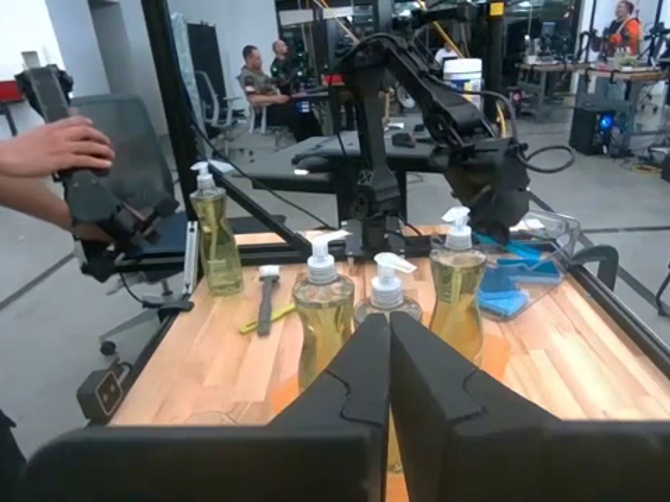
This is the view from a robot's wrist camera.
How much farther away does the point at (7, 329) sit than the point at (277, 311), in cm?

161.1 cm

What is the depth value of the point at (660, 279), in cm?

243.0 cm

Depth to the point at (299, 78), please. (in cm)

487.5 cm

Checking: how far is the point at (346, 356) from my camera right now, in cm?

7.7 cm

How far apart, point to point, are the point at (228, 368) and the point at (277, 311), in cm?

15.6 cm

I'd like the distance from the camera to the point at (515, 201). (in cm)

68.5 cm

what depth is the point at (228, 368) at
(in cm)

66.2 cm

